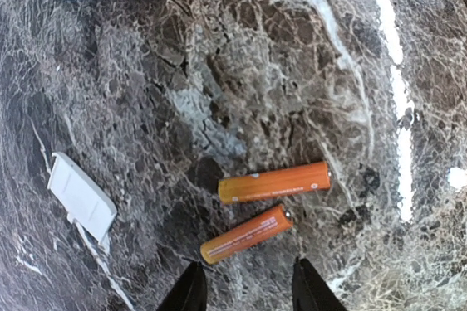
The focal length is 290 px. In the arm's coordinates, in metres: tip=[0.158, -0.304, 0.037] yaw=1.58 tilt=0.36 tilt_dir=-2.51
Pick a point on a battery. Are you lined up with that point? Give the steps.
Battery: at (275, 221)
Where the gripper would land: (260, 243)
Gap right in the picture ≈ 0.006 m
Gap up in the picture ≈ 0.012 m
Picture right, in the arm's axes = (cos(yaw), sin(yaw)) = (cos(1.58), sin(1.58)) = (-0.009, 1.000)
Picture up, in the arm's axes = (-sin(yaw), cos(yaw)) = (-1.000, -0.009)
Move = gap right × picture right + gap up × picture up = 0.006 × (-0.009, 1.000) + 0.012 × (-1.000, -0.009) = (-0.012, 0.006) m
Goal = tip + move = (0.158, -0.304) + (-0.012, 0.006) = (0.146, -0.298) m
Distance to move = √((-0.012)² + 0.006²) = 0.013 m
Lined up (within 0.02 m)? 0.013 < 0.02, so yes
